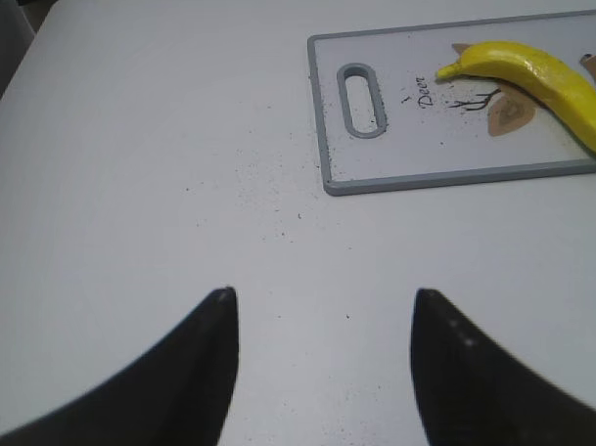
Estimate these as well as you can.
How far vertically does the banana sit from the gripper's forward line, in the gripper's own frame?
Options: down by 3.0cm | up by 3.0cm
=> up by 3.0cm
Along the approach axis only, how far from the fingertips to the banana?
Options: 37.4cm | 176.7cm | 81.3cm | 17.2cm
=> 37.4cm
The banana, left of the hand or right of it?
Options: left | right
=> right
